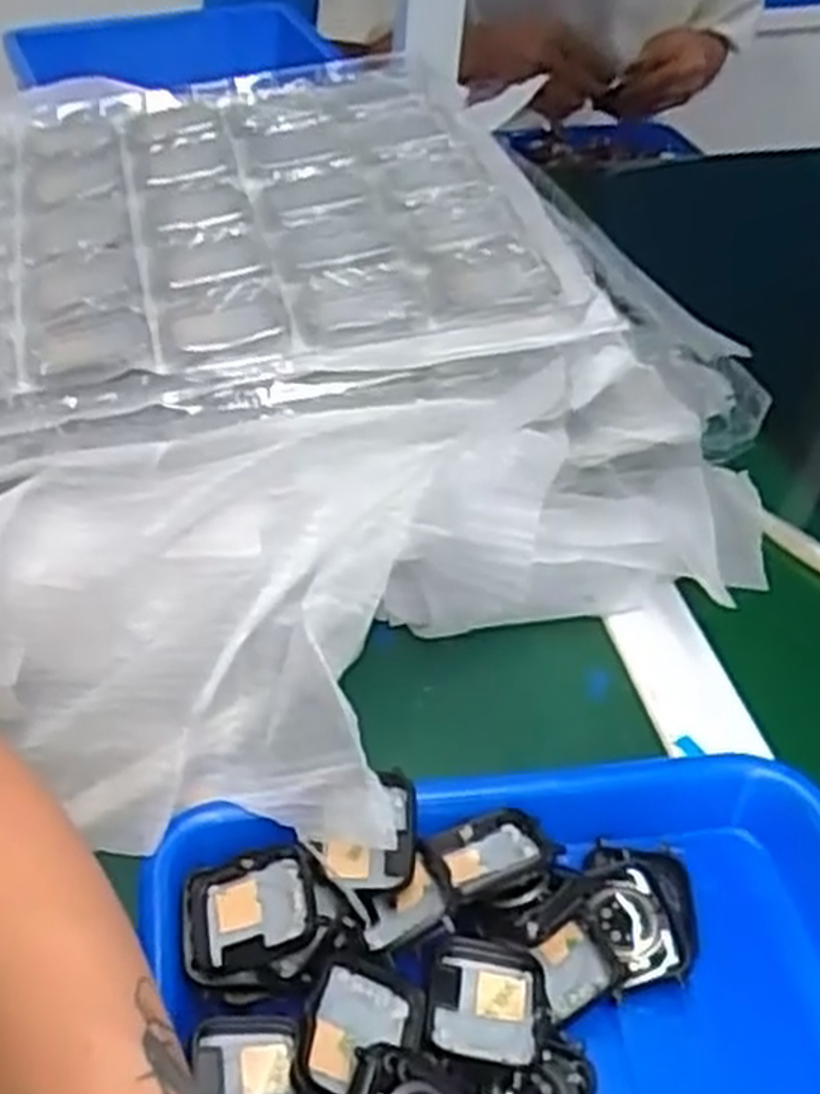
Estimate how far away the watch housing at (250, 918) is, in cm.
35.4
